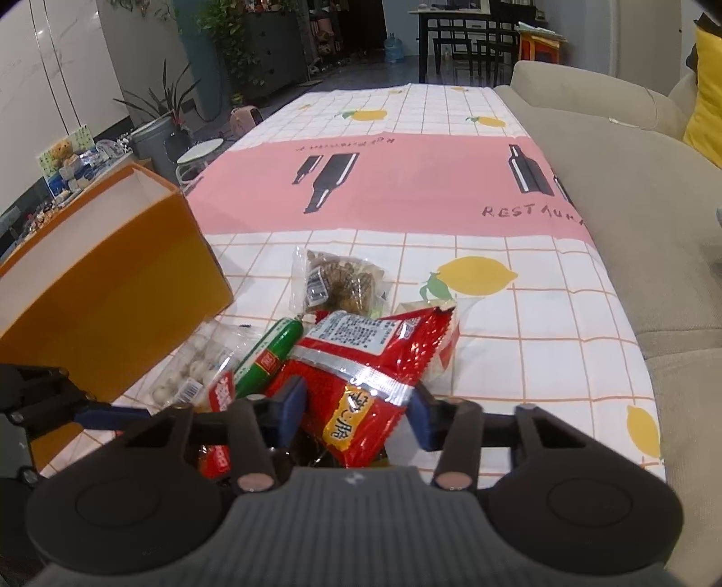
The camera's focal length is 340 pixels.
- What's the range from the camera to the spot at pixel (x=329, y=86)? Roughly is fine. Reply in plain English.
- From the viewpoint of this photo, the spot at pixel (x=329, y=86) is 294 cm away.
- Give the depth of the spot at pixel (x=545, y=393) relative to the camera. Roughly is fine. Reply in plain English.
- From the lens, the spot at pixel (x=545, y=393) is about 19 cm away.
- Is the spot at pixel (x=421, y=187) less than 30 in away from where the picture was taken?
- Yep
